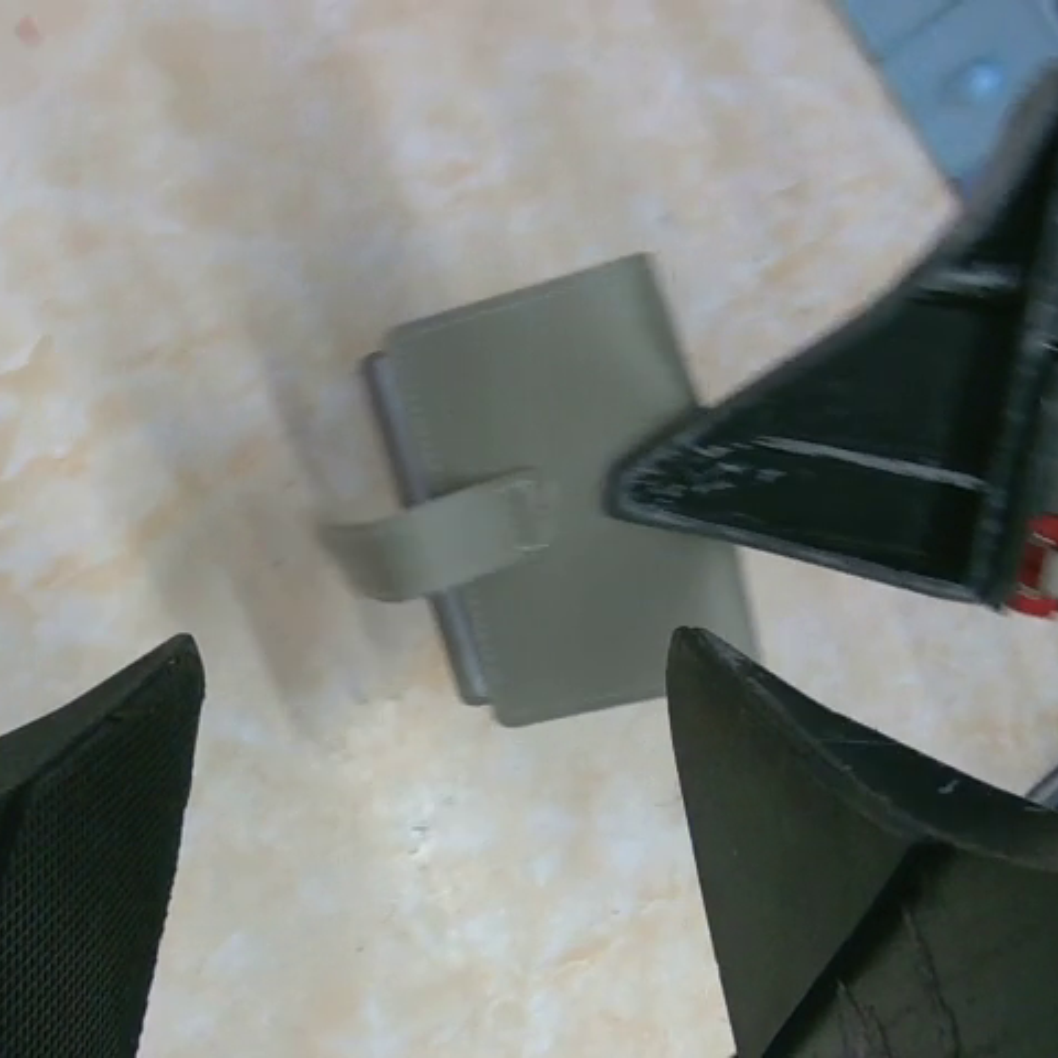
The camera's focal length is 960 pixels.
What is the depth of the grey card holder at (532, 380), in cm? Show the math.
Actual span ≈ 10.3 cm
Edges: (461, 309), (582, 710)
Apparent span = √((582 − 461)² + (710 − 309)²) = 419 px
Distance from the camera = focal length × actual span ÷ apparent span = 960 × 10.3 ÷ 419 = 23.6 cm
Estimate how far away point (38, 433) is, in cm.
27.5
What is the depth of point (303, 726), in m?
0.295
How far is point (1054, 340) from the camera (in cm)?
17.2
